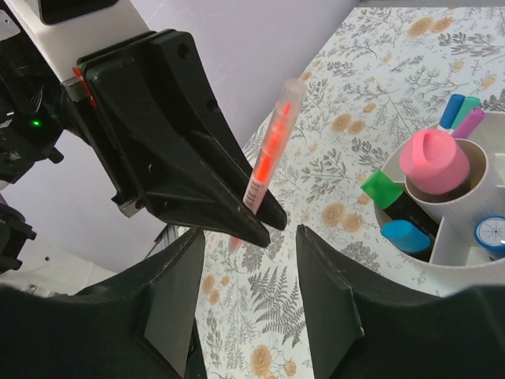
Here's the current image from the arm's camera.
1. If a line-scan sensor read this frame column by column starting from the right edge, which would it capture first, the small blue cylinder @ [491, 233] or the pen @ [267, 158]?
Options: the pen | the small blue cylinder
the small blue cylinder
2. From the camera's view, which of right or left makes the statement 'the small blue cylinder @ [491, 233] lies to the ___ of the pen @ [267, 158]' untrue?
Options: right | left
left
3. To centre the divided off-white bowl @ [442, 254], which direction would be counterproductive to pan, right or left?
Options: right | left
left
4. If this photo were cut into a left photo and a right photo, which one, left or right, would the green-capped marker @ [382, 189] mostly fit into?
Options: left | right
right
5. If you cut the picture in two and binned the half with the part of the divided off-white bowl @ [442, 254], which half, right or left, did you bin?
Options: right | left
right
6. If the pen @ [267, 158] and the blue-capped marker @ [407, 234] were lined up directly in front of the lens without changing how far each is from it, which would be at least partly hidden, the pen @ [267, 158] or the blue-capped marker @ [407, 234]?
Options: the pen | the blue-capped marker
the blue-capped marker
